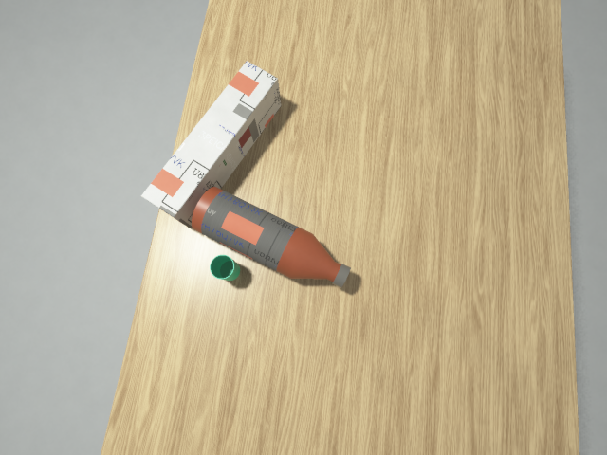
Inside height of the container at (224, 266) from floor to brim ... 4.6 cm
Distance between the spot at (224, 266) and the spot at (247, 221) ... 9.2 cm
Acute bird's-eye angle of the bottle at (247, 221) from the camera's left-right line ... 26 deg
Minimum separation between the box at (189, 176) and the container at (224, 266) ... 6.9 cm
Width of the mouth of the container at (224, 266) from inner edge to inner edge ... 3.0 cm
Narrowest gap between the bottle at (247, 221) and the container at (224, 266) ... 1.1 cm
